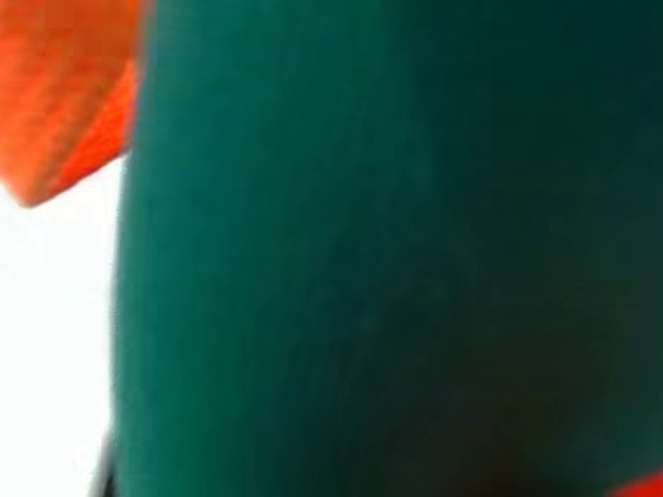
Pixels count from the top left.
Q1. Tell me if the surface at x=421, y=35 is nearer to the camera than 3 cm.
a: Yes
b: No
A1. b

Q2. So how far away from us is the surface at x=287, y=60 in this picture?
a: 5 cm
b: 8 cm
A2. a

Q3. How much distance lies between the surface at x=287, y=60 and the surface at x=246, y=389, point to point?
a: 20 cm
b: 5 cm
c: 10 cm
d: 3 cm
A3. d

